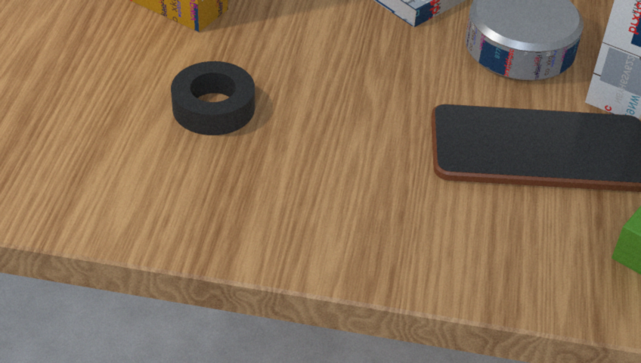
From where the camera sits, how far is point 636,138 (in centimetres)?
72.4

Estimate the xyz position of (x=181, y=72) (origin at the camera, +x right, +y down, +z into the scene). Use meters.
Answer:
(-0.099, -0.077, 0.738)

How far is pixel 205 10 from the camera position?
0.797 meters

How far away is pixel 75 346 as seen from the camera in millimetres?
1643

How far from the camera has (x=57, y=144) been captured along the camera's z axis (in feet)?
2.322

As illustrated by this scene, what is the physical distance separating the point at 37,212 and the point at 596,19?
0.463 m

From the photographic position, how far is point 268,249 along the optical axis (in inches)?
25.51

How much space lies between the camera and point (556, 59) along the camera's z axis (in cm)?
76.3

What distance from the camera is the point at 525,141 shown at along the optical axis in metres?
0.717

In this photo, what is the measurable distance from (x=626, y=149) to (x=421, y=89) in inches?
5.97

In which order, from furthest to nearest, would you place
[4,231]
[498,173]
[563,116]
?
1. [563,116]
2. [498,173]
3. [4,231]

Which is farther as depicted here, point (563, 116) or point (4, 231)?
point (563, 116)

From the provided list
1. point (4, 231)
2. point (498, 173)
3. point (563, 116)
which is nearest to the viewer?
point (4, 231)

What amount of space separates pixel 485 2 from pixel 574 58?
7.9 cm

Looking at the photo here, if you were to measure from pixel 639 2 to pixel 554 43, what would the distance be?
0.080 m

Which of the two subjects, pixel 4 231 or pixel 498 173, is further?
pixel 498 173

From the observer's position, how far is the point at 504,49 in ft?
2.487

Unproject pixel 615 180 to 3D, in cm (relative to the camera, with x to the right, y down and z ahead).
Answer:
(19.6, -0.1, 69.3)

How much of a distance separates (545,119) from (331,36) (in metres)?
0.180

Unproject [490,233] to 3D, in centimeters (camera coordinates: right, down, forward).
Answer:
(10.9, 3.3, 66.6)

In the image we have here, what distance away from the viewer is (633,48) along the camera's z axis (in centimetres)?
71.2

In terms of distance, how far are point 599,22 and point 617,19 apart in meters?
0.132
